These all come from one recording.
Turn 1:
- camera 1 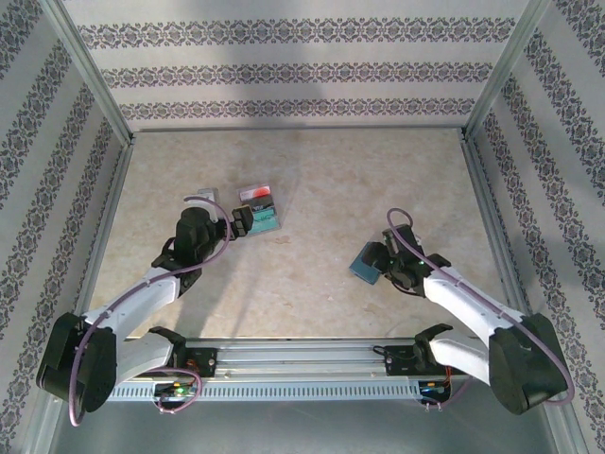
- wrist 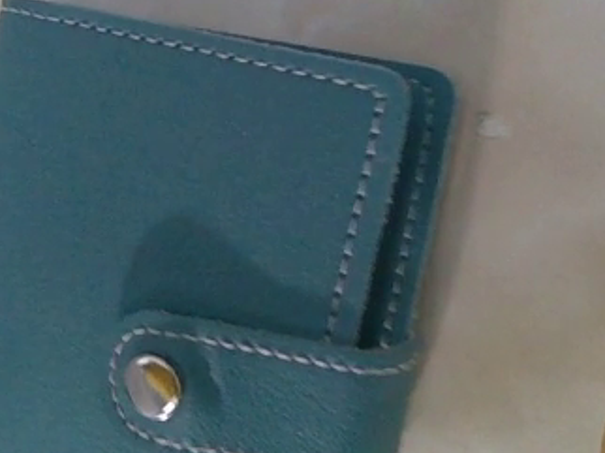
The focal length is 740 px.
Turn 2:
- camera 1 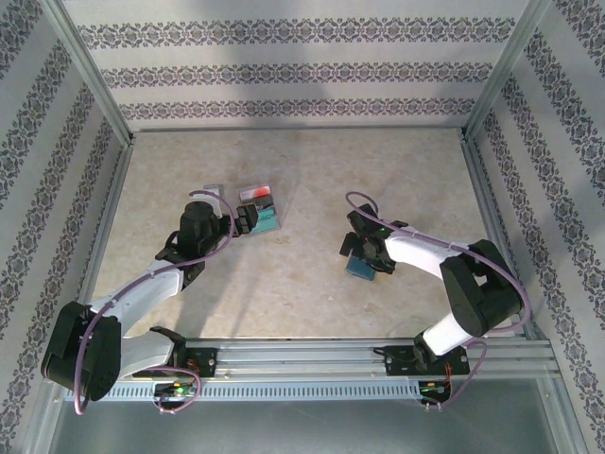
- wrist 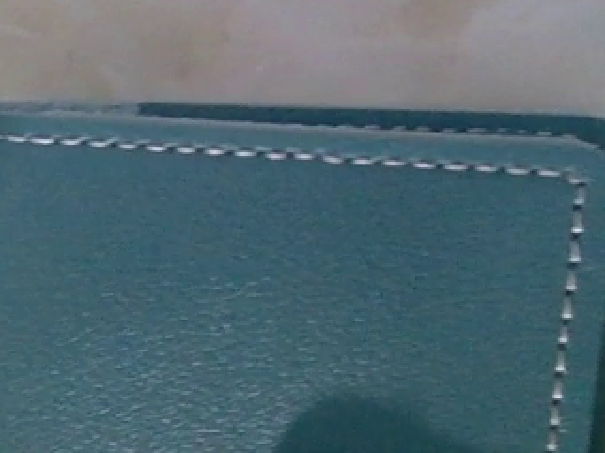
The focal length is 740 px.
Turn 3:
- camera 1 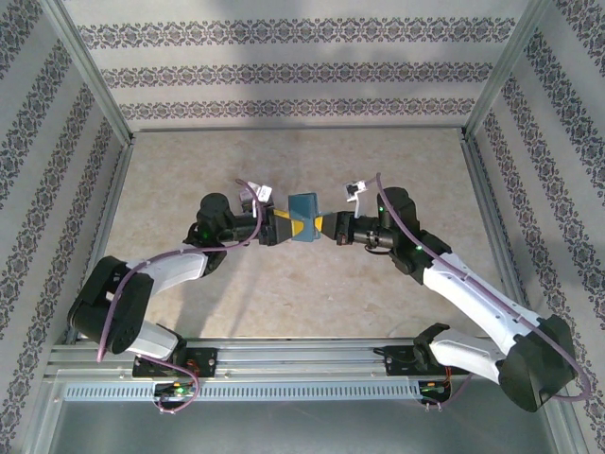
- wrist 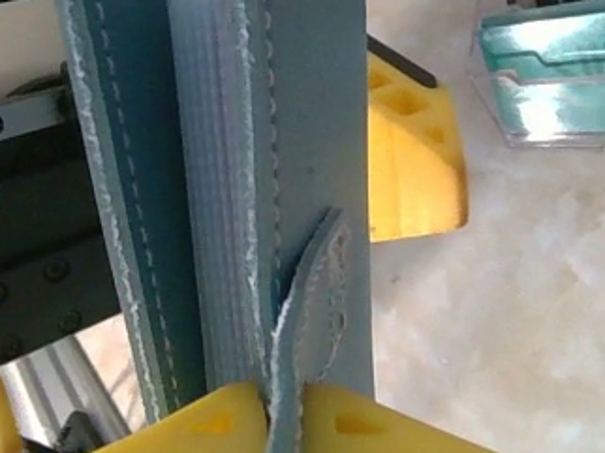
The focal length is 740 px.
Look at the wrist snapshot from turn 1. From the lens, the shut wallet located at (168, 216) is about 4.4 inches away.
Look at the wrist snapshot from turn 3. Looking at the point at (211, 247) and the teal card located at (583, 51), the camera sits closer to the point at (211, 247).
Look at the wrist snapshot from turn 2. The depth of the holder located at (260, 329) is 3.0 inches.
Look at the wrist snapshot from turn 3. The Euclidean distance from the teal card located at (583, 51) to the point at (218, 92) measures 10.5 inches.
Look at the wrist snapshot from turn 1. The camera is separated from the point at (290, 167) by 4.2 inches.
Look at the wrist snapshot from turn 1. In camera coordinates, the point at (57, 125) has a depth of 4.5 inches.
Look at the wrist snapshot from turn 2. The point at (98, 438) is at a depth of 3.3 inches.
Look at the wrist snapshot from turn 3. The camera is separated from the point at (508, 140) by 14.9 inches.
